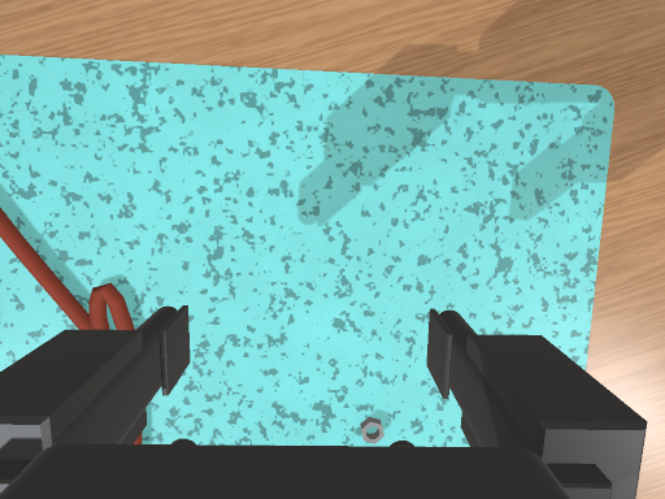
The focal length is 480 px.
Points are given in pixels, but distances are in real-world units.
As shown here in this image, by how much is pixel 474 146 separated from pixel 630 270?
0.307 feet

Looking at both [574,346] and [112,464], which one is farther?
[574,346]

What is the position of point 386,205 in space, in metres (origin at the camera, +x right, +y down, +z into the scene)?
(0.023, -0.019, 0.207)

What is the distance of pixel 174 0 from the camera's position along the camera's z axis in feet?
0.628

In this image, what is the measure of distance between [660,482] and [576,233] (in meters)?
0.134

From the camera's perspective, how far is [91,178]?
0.649ft

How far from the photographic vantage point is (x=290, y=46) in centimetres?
19.6

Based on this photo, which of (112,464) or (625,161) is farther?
(625,161)

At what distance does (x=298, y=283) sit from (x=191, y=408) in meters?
0.074

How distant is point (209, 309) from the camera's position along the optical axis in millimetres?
208

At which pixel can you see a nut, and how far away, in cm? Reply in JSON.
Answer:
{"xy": [374, 435], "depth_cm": 21.8}

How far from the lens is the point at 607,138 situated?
0.209m

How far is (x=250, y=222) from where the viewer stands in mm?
204

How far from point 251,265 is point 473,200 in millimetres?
101

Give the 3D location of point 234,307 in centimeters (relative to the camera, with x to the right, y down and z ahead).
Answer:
(-4.3, 2.5, 20.9)

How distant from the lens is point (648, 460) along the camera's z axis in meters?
0.232

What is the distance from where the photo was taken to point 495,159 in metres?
0.207
